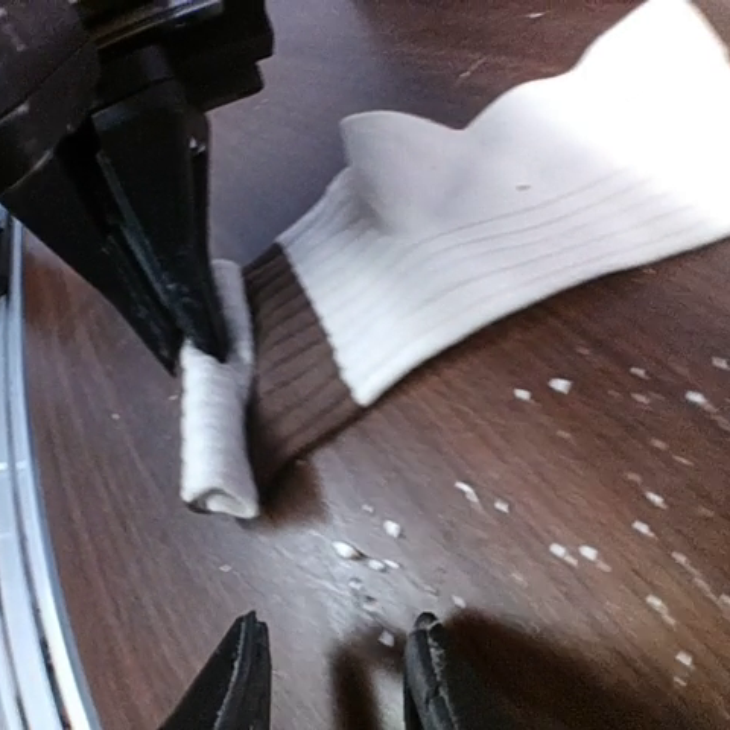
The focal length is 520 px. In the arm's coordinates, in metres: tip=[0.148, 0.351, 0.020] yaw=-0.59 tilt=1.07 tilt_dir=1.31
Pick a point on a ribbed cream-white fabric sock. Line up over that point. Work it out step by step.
Ribbed cream-white fabric sock: pixel (630, 160)
Spot straight below the gripper: (365, 638)
Offset right in the image: about 0.089 m
Offset up in the image: about 0.099 m
Image right, in the arm's axes = (cos(yaw), sin(yaw)) = (cos(-0.59), sin(-0.59)) = (0.831, -0.556)
Image up, in the arm's axes = (-sin(yaw), cos(yaw)) = (0.556, 0.831)
Move = offset right * image right + offset up * image up = 0.089 * (0.831, -0.556) + 0.099 * (0.556, 0.831) = (0.129, 0.033) m
Goal = tip + move = (0.148, 0.351) + (0.129, 0.033) = (0.277, 0.384) m
Length of the move = sqrt(0.129^2 + 0.033^2) = 0.133 m
Already lined up (within 0.02 m)? 0.133 >= 0.02, so no
